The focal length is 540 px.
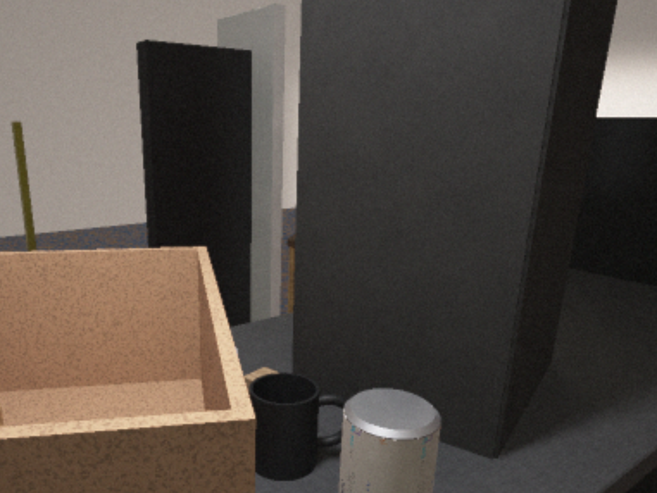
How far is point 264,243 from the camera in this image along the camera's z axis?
2241 mm

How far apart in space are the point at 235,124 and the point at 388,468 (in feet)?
6.43

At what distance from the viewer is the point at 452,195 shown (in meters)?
0.51

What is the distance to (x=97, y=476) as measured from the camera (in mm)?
243

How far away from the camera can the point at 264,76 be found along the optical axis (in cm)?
211.3

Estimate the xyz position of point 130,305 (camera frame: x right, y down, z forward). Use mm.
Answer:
(-234, 70, 613)

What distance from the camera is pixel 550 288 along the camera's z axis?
0.64 m

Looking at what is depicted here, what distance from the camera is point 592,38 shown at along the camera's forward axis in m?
0.58

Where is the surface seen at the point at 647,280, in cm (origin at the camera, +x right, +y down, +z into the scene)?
(65.0, 7.5, 120.6)

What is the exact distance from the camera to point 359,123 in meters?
0.55

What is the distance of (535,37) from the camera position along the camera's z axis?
0.46 m

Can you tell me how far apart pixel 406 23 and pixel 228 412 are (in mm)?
390

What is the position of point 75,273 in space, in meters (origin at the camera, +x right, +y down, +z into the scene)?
(-0.289, 0.030, 0.588)

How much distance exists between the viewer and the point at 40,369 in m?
0.60
